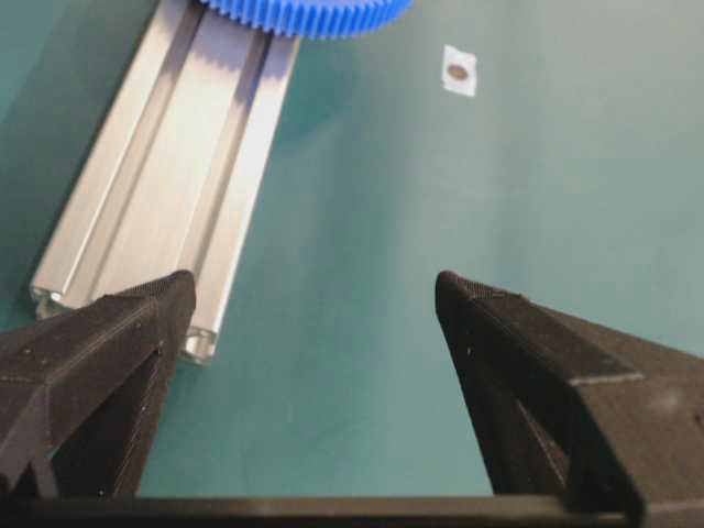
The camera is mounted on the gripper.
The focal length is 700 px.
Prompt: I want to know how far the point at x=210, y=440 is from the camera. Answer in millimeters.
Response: 217mm.

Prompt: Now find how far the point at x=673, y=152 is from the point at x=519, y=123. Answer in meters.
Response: My estimate is 0.091m.

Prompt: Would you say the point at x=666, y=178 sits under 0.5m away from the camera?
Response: yes

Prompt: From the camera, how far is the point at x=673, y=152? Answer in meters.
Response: Its depth is about 0.372m.

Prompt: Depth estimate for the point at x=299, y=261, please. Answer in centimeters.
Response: About 26.6cm.

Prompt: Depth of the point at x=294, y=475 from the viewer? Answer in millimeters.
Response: That's 218mm.

